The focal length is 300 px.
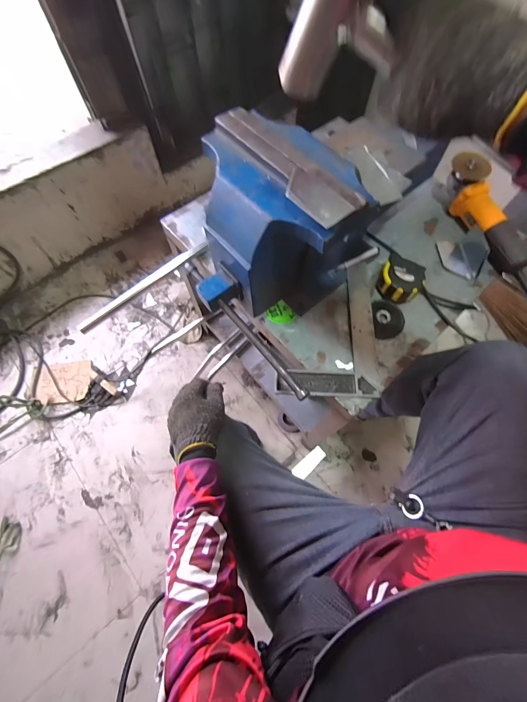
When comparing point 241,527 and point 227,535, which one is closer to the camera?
point 227,535

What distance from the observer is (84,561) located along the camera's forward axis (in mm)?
876

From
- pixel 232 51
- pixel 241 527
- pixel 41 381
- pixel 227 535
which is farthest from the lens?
pixel 232 51

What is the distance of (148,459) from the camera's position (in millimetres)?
1000

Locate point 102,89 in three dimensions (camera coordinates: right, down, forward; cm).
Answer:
(-51.6, -83.8, 96.6)

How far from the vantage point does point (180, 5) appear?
99.2cm

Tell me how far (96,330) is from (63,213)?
0.448 metres

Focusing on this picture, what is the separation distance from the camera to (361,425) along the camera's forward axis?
1.037 meters

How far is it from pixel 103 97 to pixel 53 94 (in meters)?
0.682

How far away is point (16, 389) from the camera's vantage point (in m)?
1.077

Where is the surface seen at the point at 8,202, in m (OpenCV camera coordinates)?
(-0.836, -0.487, 0.988)

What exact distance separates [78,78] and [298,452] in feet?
4.589

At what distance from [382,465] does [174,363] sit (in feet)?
2.664

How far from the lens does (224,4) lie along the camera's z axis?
1.122m

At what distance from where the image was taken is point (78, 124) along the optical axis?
124.1cm

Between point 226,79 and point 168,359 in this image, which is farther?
point 226,79

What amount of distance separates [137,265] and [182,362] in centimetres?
51.4

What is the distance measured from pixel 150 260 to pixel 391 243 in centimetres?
102.1

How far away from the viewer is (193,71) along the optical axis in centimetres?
113.0

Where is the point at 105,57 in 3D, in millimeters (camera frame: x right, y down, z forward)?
(-482, -896, 921)

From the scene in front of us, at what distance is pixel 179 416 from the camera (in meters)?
0.510

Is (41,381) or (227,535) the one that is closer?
(227,535)

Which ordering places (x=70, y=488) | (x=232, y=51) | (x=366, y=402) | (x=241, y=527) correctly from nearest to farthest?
1. (x=241, y=527)
2. (x=366, y=402)
3. (x=70, y=488)
4. (x=232, y=51)
